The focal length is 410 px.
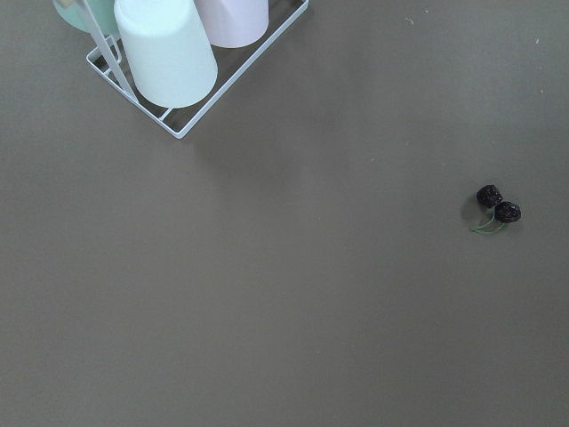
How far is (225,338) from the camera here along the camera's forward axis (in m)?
0.414

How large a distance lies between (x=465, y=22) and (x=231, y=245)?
0.397 metres

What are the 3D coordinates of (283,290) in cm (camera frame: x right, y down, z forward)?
(-0.2, 7.7, 42.8)

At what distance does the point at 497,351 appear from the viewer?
438mm

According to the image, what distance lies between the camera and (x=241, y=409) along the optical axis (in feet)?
1.322

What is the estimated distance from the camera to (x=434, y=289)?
444mm

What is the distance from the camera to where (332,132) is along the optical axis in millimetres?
467

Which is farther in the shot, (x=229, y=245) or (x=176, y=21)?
(x=229, y=245)

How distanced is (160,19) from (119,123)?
179 mm

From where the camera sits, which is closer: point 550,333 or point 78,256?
point 78,256

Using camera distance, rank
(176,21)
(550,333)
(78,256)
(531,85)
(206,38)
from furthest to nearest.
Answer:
(531,85), (550,333), (78,256), (206,38), (176,21)

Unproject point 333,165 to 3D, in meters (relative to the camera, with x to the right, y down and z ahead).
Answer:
(0.054, -0.057, 0.460)

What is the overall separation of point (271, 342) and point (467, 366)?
0.678ft

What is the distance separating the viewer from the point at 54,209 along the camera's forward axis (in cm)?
42.2

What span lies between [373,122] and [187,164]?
215mm

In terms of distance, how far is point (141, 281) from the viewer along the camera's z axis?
16.39 inches

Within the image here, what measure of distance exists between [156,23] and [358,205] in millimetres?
266

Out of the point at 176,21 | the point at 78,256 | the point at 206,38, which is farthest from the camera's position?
the point at 78,256

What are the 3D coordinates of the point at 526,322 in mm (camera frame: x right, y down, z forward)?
(262, 116, 447)

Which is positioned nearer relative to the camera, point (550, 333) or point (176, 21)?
point (176, 21)

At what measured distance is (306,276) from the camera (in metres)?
0.433

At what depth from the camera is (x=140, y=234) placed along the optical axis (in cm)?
42.5

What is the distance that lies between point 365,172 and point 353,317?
15.8 cm
